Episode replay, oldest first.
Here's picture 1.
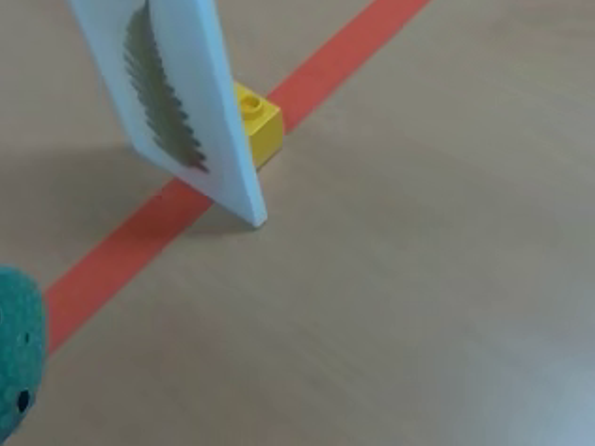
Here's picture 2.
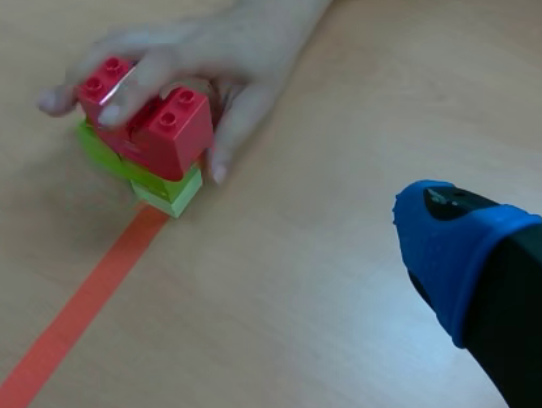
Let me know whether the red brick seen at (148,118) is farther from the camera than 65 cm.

no

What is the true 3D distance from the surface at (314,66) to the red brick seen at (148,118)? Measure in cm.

18.3 cm

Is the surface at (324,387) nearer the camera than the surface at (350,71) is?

yes

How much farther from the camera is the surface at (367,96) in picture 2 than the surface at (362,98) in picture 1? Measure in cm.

8.0 cm

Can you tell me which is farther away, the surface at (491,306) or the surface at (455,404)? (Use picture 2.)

the surface at (455,404)

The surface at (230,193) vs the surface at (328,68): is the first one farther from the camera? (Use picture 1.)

no

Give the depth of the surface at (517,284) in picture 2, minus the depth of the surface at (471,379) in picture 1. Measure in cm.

-15.5 cm

